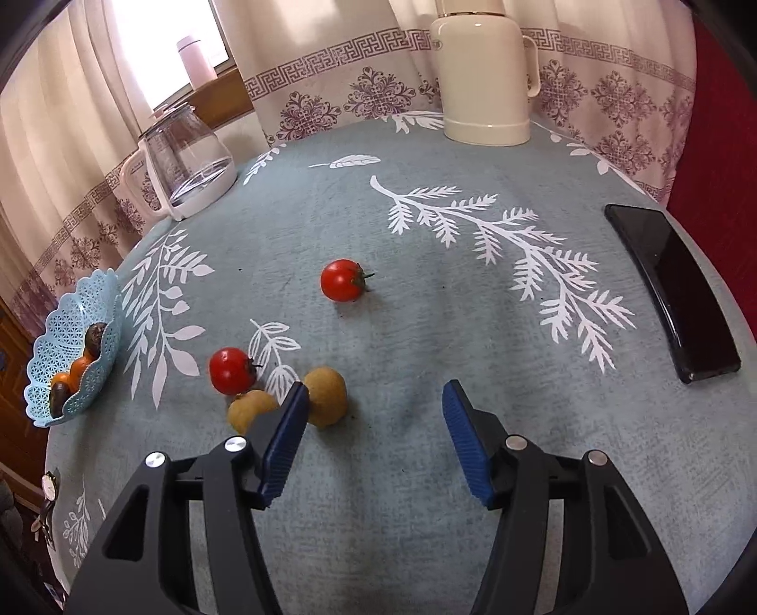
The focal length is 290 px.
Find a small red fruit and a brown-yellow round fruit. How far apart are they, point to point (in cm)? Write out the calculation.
Small red fruit: pixel (232, 370), depth ≈ 15.1 cm
Brown-yellow round fruit: pixel (324, 383), depth ≈ 12.7 cm
Difference in the image plane ≈ 5.9 cm
Depth difference = 15.1 - 12.7 = 2.4 cm
Distance = √(difference in the image plane² + depth difference²) = √(5.9² + 2.4²) = 6.4 cm
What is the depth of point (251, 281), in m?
0.23
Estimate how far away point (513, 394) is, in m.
0.12
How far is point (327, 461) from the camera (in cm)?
12.5
